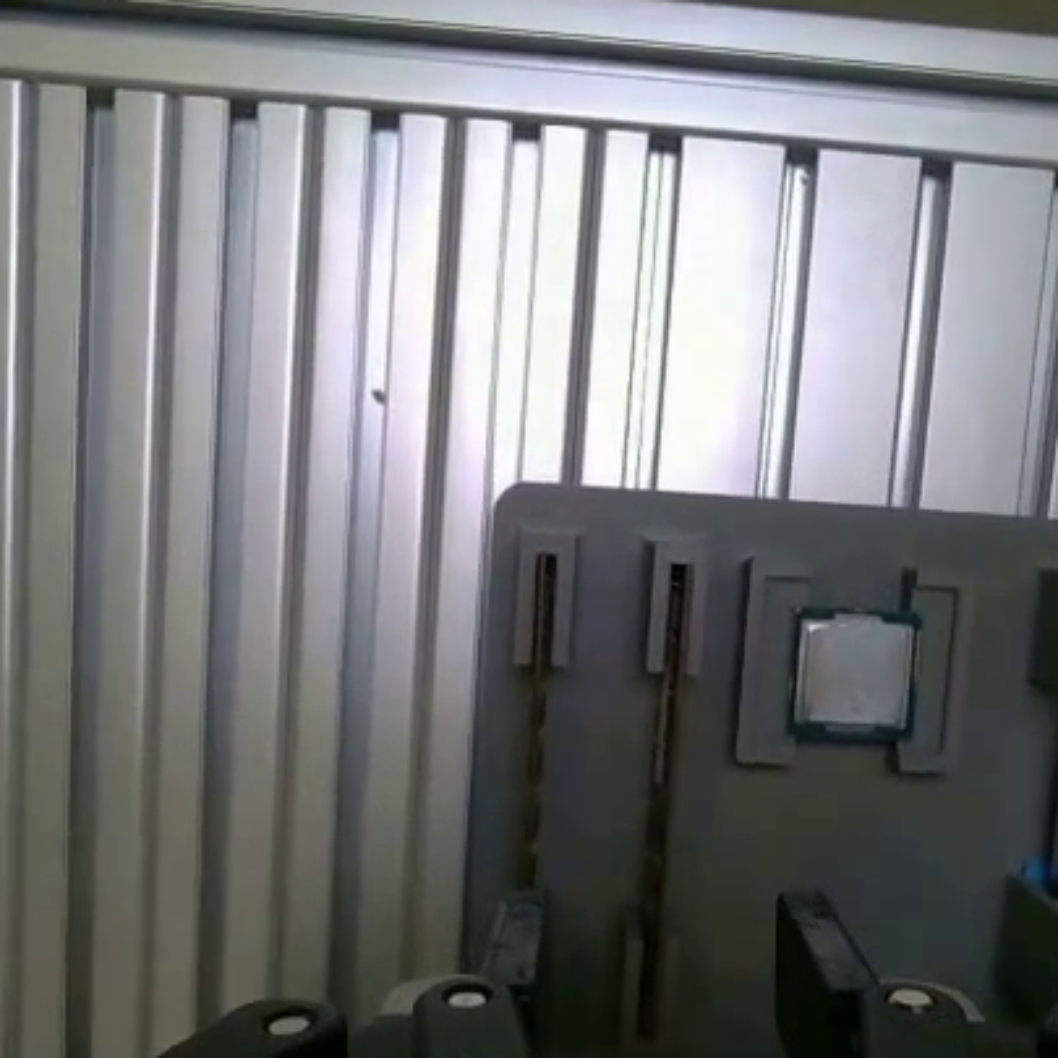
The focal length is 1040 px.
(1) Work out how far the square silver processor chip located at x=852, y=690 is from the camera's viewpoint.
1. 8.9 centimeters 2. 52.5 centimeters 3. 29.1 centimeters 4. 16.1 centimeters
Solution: 3
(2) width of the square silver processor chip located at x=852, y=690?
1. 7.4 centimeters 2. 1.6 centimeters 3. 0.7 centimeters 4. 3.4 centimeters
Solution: 4
